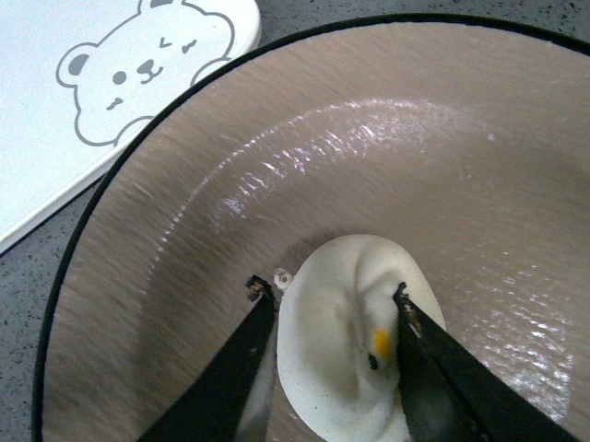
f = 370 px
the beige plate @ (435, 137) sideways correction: Right: 4.3 cm
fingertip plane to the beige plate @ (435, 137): 5.6 cm
